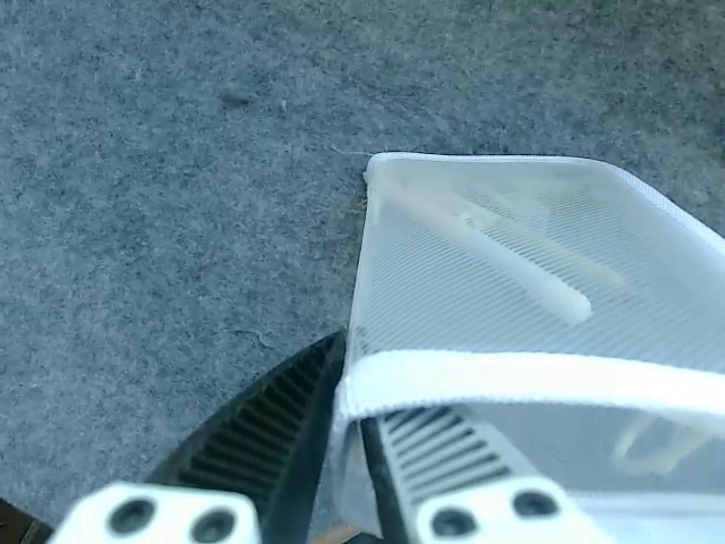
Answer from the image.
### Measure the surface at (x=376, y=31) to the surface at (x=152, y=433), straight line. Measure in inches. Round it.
10 inches

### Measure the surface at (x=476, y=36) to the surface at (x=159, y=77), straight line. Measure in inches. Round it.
7 inches

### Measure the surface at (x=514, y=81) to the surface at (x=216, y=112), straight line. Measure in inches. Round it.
7 inches

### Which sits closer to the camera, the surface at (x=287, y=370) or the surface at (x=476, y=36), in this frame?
the surface at (x=287, y=370)

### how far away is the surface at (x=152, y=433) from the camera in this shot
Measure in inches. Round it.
12 inches

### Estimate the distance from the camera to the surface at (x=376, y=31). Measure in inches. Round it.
12 inches

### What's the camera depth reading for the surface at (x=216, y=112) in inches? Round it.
12 inches

